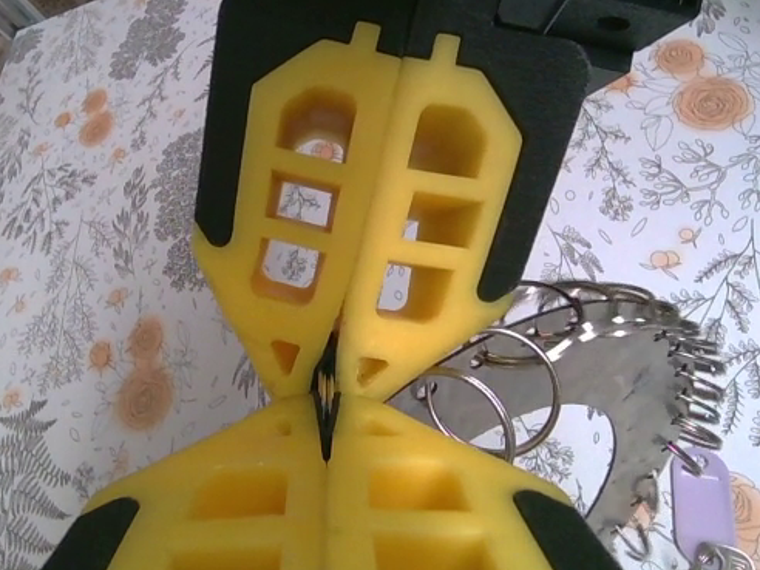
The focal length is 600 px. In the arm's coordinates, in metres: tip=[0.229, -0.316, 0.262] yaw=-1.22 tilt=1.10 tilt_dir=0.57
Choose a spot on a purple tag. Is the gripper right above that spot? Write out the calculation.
Purple tag: pixel (702, 499)
Spot straight below the gripper: (532, 554)
Offset right in the picture: about 0.076 m
Offset up in the picture: about 0.018 m
Picture right, in the arm's axes = (cos(yaw), sin(yaw)) = (cos(-1.22), sin(-1.22)) = (0.344, -0.939)
Picture up, in the arm's axes = (-sin(yaw), cos(yaw)) = (0.939, 0.344)
Move = offset right * picture right + offset up * picture up = 0.076 * (0.344, -0.939) + 0.018 * (0.939, 0.344) = (0.043, -0.065) m
Target = tip + move = (0.229, -0.316) + (0.043, -0.065) = (0.272, -0.381) m
Distance to move = sqrt(0.043^2 + (-0.065)^2) = 0.078 m
Lined up (within 0.02 m)? 0.078 >= 0.02, so no
